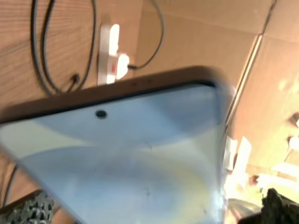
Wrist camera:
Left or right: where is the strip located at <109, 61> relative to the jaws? left
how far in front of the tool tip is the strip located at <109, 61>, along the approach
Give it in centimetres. 41.9 cm
